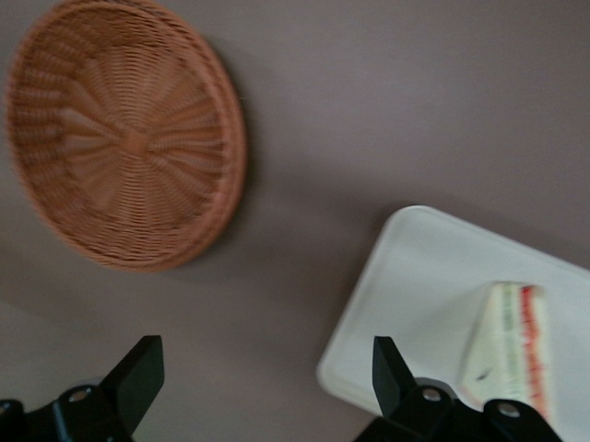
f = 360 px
Left of the end effector or right of it, where's the tray at 415,277?
Answer:
Right
Sideways move to line up with the basket at 124,138, please. Write numbers in words.
Answer:
One hundred ninety-two millimetres left
Please tell me if, in the camera image, the end effector must shift up or down to be aimed at the sandwich at 512,345.
Answer:
Down
How far must the end effector move forward until its tips are level with the tray at 415,277? Write numbers in words.
Answer:
Two hundred thirty-eight millimetres
In the robot's wrist image, does the tool tip move up or down to aim at the basket at 124,138?
Answer:
Up
depth from camera for the sandwich at 512,345
Write numbers in words.
Answer:
Four hundred three millimetres
What's the lateral misalignment of the sandwich at 512,345 relative to the jaws? Write numbers in words.
Answer:
Two hundred fifty-seven millimetres right
How far is the basket at 124,138 from where the picture was taken? Write numbers in words.
Answer:
Four hundred twenty-five millimetres
